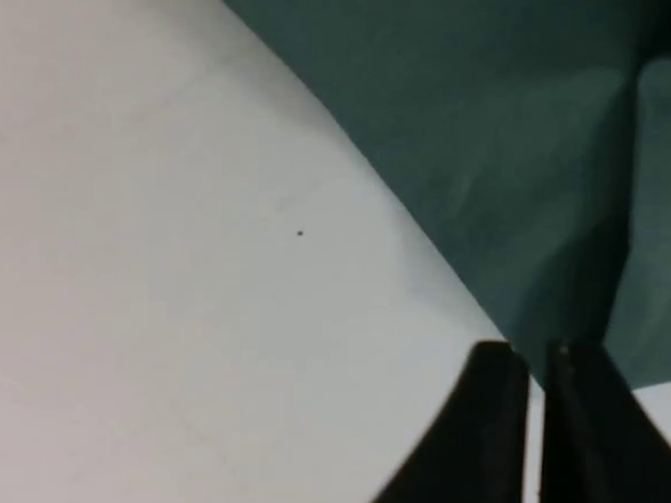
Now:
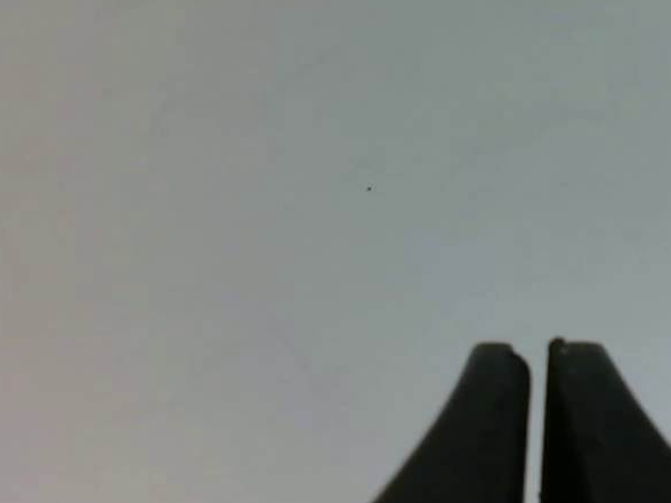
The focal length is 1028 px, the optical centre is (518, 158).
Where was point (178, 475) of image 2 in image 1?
out of view
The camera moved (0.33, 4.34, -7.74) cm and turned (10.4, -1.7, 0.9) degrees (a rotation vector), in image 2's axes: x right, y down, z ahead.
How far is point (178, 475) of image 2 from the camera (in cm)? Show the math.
In image 1: out of view, so can't triangulate
Depth by eye ≈ 27.0 cm
